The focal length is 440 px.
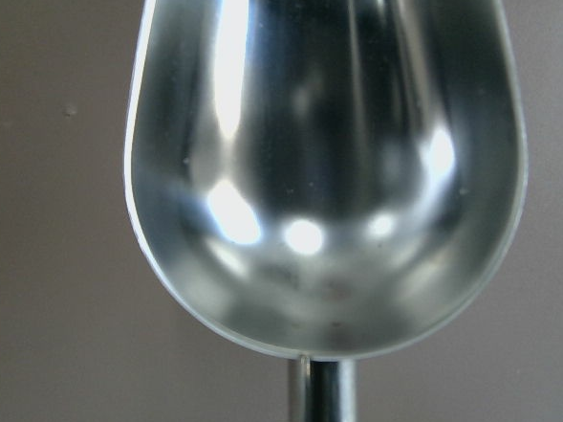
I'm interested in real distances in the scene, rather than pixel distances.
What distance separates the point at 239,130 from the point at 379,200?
0.135ft

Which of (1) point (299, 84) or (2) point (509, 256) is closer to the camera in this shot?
(1) point (299, 84)

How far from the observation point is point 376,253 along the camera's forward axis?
113 millimetres

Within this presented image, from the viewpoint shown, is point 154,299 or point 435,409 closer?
point 154,299

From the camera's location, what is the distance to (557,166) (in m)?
0.260

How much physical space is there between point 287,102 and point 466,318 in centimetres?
22.1

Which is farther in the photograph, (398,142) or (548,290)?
(548,290)

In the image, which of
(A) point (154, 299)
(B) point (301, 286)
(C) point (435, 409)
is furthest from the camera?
(C) point (435, 409)

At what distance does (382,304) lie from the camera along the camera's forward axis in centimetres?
10.8

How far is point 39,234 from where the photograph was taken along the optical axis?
0.829 feet

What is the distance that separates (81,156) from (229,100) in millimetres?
161

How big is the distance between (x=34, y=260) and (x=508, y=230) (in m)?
0.245

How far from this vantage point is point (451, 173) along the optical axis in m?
0.124

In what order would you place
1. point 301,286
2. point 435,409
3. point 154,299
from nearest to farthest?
1. point 301,286
2. point 154,299
3. point 435,409

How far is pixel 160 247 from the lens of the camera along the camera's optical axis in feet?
0.368

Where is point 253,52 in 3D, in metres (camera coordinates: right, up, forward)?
(-0.007, 0.042, 0.118)

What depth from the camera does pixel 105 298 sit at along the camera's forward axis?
0.863ft

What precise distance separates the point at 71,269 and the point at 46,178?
5.4 centimetres

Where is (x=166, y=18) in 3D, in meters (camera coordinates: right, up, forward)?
(-0.032, 0.054, 0.124)

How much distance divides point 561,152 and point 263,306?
0.234 meters

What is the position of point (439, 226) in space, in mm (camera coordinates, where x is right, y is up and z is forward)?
(42, -4, 119)

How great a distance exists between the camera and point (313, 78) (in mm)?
118

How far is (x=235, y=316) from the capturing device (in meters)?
0.105
